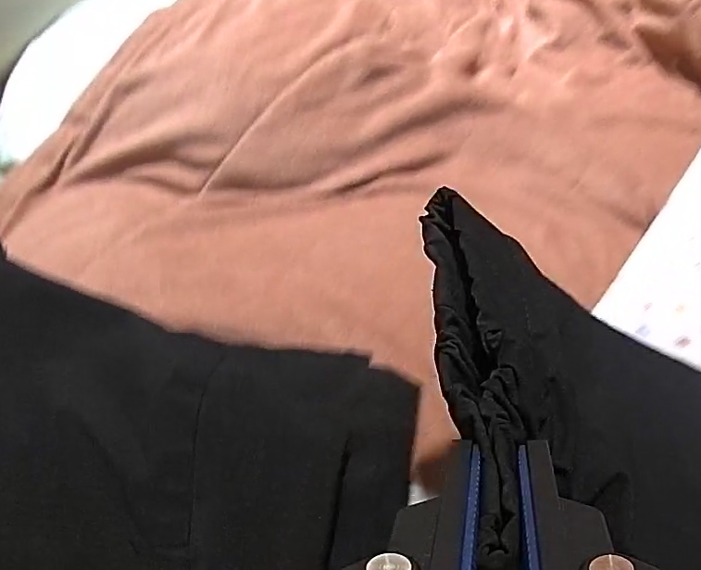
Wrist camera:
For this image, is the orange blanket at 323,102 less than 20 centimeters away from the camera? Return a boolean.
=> False
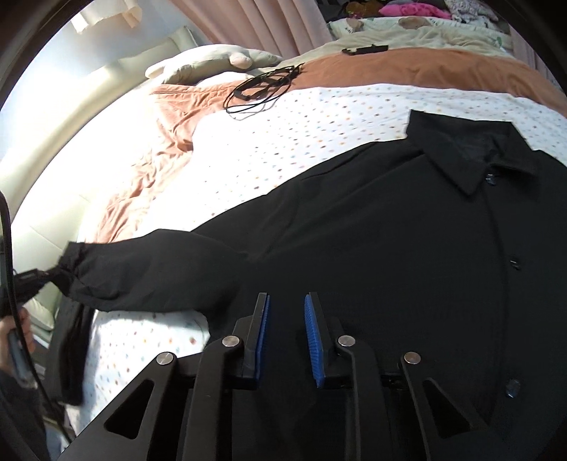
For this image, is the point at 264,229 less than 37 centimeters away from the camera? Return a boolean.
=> True
